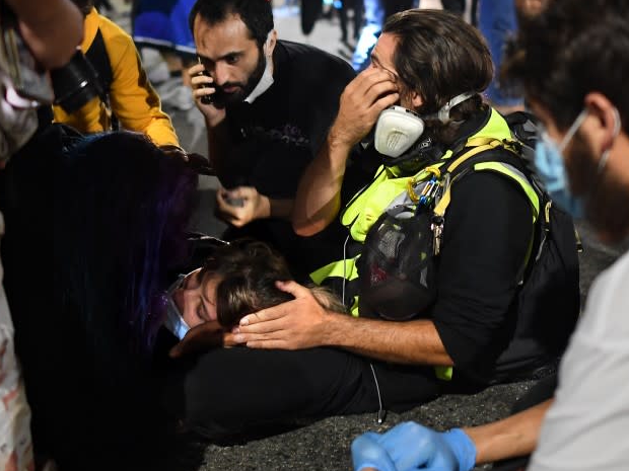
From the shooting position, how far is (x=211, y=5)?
2.75 meters

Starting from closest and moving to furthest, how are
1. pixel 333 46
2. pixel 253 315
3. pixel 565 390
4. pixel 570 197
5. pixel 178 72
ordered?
pixel 565 390
pixel 570 197
pixel 253 315
pixel 178 72
pixel 333 46

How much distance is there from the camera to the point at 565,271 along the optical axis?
7.04 ft

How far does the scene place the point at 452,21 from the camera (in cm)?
218

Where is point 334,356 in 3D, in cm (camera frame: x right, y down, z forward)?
(5, 31, 214)

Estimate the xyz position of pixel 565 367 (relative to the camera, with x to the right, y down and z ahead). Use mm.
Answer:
(302, 159, 993)

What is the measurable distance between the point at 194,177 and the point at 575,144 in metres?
1.26

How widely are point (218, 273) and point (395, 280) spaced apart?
466 millimetres

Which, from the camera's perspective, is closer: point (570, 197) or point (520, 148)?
point (570, 197)

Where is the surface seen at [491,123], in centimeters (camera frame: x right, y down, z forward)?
(45, -29, 213)

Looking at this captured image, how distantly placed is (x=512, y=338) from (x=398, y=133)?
2.06 ft

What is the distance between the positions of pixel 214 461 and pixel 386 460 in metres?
0.78

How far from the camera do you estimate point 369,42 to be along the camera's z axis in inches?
130

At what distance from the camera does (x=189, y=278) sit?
2.17m

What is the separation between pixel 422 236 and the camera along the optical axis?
2.01 metres

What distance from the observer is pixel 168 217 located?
1.99 metres

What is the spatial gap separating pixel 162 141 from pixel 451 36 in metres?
1.18

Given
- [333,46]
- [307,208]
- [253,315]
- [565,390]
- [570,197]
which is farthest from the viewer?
[333,46]

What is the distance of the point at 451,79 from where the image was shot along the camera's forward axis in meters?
2.12

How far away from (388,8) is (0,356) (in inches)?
209

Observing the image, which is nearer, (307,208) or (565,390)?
(565,390)

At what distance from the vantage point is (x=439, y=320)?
204 cm

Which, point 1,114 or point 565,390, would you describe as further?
point 1,114
